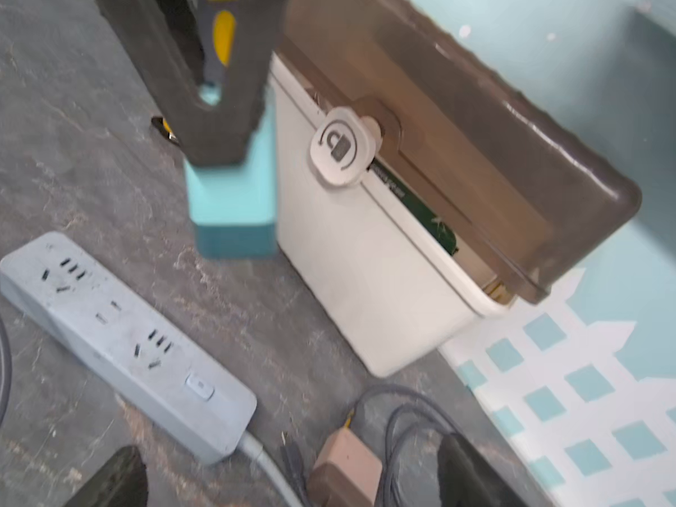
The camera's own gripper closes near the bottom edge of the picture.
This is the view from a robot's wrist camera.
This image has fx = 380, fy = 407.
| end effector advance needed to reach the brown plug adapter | 10 cm |
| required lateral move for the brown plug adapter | right |
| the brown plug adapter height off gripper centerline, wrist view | 15 cm down |
